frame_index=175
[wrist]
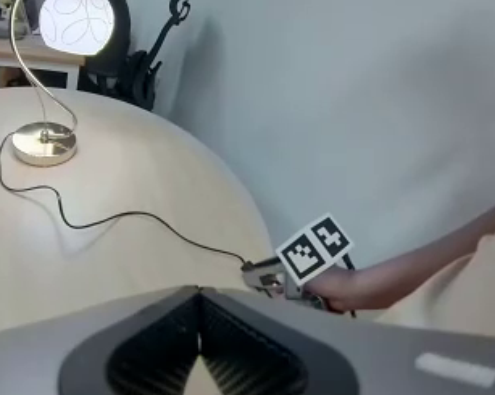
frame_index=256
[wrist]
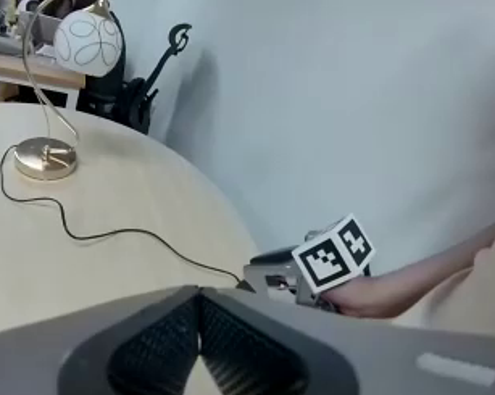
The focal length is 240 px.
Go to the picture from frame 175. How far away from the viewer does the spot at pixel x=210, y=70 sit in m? 1.329
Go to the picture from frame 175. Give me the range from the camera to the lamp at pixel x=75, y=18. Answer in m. 0.255
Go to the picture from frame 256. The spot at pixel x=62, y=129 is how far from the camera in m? 0.579
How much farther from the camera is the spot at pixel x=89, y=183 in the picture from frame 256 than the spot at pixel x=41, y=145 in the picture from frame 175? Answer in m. 0.088
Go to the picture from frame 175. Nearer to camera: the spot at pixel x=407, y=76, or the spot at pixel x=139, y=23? spot at pixel x=407, y=76
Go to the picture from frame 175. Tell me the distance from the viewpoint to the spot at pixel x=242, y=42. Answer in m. 1.102
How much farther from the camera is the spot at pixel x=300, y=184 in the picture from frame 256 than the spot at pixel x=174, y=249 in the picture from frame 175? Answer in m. 0.490
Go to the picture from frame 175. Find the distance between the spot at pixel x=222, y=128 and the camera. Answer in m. 1.274
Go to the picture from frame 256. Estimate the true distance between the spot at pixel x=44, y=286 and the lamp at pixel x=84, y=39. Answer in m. 0.413
